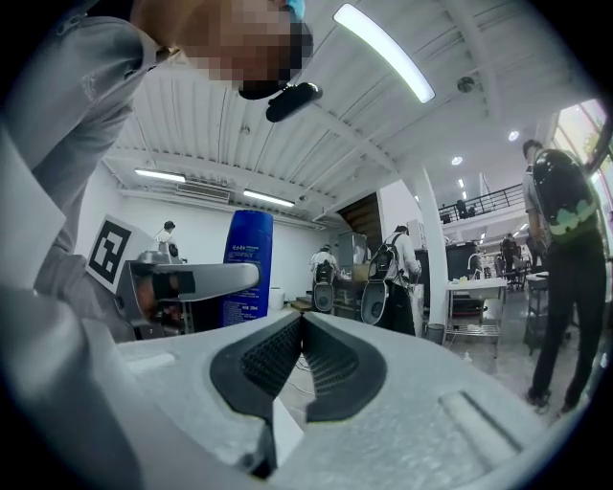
Pick the farther one: the bottle at pixel (251, 237) or the surface at (332, 213).
The more distant is the surface at (332, 213).
what depth is the surface at (328, 205) at
Estimated at 3.58 meters.
Compute the depth of the surface at (228, 118) in camera coordinates.
I'd say 1.46 meters.
Can you estimate how far the surface at (306, 207) is from the bottle at pixel (251, 237)?
About 3.90 meters apart.
Figure out whether the surface at (306, 207) or the surface at (406, 128) is nearer the camera.
The surface at (406, 128), I think.
What's the as-the-crow-flies distance from the surface at (427, 177) to the surface at (332, 213)?
Close to 2.57 meters.
Estimate depth: the surface at (427, 177).
I'd say 1.76 meters.
distance camera the surface at (427, 190)
I'd estimate 1.70 meters.
